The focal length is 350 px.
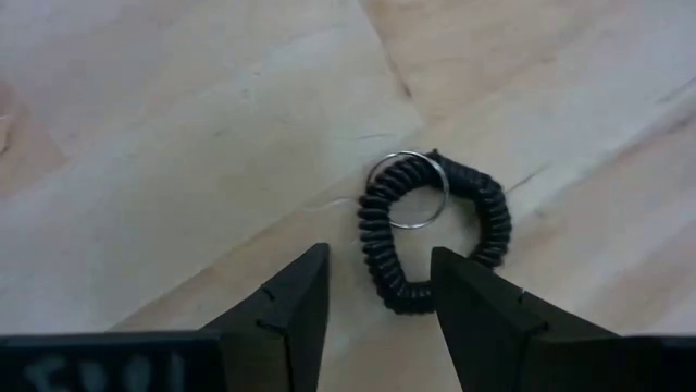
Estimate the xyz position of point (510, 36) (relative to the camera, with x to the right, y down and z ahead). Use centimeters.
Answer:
(5.0, -5.1, 11.0)

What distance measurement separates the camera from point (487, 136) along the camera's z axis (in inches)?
4.43

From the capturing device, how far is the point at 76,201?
0.088 metres

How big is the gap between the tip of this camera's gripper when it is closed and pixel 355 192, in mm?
23

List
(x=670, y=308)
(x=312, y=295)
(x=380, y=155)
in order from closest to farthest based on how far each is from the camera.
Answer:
(x=312, y=295) → (x=380, y=155) → (x=670, y=308)

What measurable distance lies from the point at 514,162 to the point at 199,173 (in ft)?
0.319

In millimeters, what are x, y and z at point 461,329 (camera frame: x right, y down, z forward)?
(26, 31, 84)

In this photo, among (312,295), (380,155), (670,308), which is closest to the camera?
(312,295)

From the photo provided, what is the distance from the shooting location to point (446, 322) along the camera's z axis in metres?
0.093

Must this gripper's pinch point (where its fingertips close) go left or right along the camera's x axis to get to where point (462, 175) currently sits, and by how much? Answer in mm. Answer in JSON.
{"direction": "right", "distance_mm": 24}

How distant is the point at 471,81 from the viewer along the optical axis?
0.109 m

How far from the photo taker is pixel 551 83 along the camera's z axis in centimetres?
11.5

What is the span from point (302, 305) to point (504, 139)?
0.084 meters

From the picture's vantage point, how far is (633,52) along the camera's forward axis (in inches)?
4.74

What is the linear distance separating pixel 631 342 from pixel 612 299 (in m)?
0.115

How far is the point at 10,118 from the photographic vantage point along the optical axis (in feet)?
0.273

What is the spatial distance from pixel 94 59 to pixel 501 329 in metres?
0.111

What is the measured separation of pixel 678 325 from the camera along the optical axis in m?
0.140

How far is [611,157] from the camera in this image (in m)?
0.124

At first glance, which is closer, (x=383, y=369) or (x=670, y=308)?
(x=383, y=369)

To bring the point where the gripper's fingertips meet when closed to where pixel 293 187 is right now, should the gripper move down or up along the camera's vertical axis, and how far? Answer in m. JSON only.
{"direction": "up", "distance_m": 0.022}

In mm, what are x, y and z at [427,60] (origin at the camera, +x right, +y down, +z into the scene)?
(23, -42, 105)

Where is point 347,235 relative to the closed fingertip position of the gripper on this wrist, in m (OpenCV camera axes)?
(-0.011, -0.008, -0.003)

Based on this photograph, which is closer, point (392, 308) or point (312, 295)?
point (312, 295)

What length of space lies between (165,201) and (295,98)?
45mm

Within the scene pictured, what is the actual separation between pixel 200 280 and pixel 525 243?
0.104 m

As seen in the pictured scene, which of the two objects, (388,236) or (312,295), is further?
(388,236)
